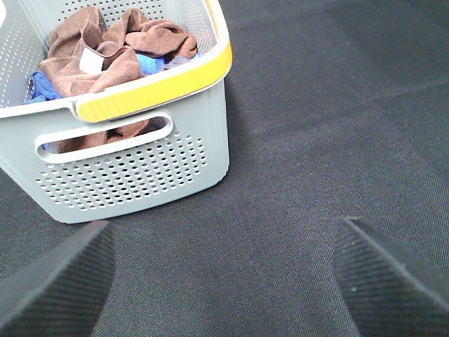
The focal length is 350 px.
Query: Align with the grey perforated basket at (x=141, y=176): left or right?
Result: Easy: left.
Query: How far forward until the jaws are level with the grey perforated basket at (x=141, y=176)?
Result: The grey perforated basket at (x=141, y=176): 24.1 cm.
